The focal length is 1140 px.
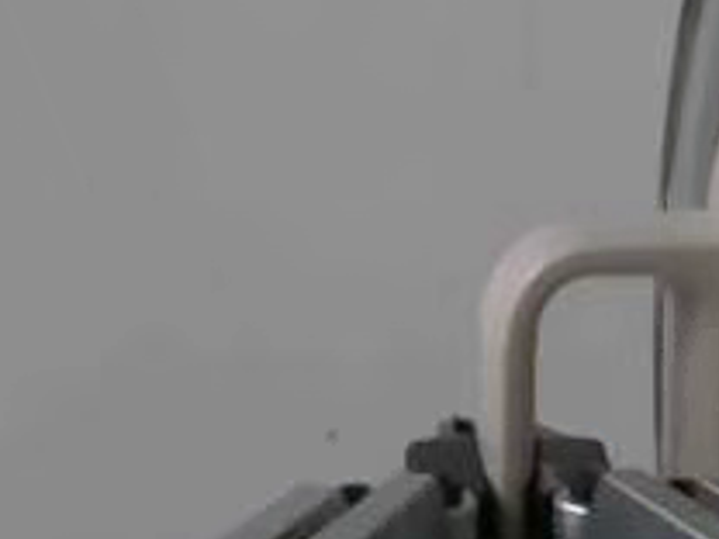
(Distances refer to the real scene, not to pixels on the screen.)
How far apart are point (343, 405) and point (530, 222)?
4.40 inches

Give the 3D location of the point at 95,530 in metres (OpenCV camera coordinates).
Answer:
(-0.112, 0.111, 0.505)

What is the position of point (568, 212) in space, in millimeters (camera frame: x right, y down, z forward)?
(90, -25, 480)

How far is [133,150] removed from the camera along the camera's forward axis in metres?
0.481

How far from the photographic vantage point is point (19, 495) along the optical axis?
1.652 ft

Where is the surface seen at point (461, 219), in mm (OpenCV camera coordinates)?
(44, -22, 481)

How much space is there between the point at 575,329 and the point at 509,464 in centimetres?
27.9

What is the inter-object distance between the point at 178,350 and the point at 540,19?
208 mm

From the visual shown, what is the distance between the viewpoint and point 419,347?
1.607 feet

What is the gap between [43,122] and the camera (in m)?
0.481

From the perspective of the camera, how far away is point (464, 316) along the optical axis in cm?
48.8

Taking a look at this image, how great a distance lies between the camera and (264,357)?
492 millimetres

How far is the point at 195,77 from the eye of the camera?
1.561ft

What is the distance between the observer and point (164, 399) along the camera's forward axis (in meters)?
0.496

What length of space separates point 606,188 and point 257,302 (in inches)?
6.14

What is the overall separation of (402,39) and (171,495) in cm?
21.8

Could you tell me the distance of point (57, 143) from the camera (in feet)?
1.580

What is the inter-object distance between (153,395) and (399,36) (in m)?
0.184
